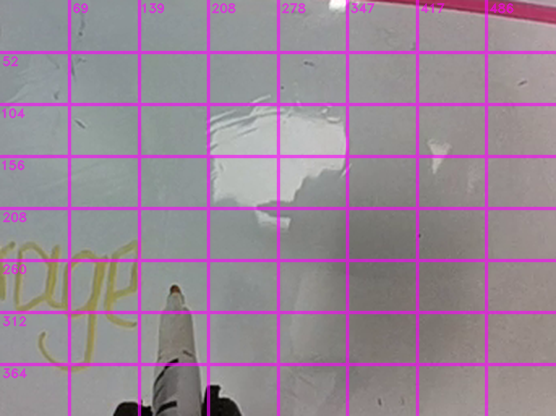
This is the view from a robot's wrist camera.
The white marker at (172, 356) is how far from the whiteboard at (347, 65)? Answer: About 11.1 cm.
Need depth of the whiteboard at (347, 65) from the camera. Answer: About 17.9 cm.
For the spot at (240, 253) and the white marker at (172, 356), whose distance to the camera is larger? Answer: The spot at (240, 253).
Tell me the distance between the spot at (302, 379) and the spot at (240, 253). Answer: About 5.8 cm.
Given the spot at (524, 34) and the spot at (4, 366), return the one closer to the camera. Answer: The spot at (524, 34).
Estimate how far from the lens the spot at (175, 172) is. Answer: About 19.6 cm.
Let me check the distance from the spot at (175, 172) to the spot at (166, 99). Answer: About 2.6 cm.
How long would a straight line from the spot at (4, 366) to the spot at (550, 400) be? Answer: About 24.0 cm.
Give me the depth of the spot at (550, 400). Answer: About 20.7 cm.
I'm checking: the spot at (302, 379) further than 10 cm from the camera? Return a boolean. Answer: True
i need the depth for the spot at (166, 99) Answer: About 18.9 cm.
